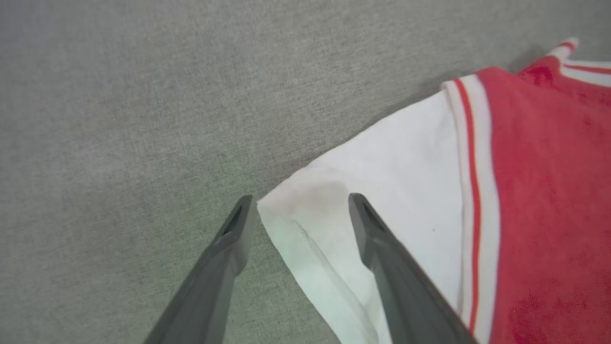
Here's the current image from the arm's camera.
<question>Is it the case that the spot at pixel (230, 235) is closer to the camera than the spot at pixel (123, 250)? (Y/N)</question>
<answer>Y</answer>
<question>Is distance camera to the spot at pixel (464, 69) smaller than 6.6 centimeters? (Y/N)</question>
<answer>N</answer>
<question>What distance separates the spot at pixel (365, 115) from the spot at pixel (306, 143)? A rough figure will do.</question>
<answer>About 4 centimeters.</answer>
<question>How much is the distance from the spot at pixel (464, 69) to the spot at pixel (230, 235)? A rough figure will do.</question>
<answer>roughly 18 centimeters</answer>
<question>how far is it the spot at pixel (123, 250) to the spot at pixel (339, 284)
A rough figure will do.</question>
<answer>Estimated: 13 centimeters.</answer>
<question>So is the spot at pixel (365, 115) further from the camera than 30 centimeters, would you say? (Y/N)</question>
<answer>N</answer>
<question>How far away from the viewer does the spot at pixel (306, 143) sit? A rough figure will do.</question>
<answer>15 centimeters, roughly.</answer>
